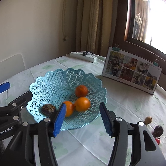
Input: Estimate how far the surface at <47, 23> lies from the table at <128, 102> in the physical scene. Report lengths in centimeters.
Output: approx. 83.3 centimeters
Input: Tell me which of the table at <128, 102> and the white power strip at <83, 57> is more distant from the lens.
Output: the white power strip
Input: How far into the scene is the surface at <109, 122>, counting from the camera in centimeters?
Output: approx. 7.3 centimeters
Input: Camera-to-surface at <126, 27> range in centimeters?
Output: approx. 53.3 centimeters
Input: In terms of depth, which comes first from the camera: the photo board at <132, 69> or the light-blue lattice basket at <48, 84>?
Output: the light-blue lattice basket
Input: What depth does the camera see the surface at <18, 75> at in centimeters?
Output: approx. 32.2 centimeters
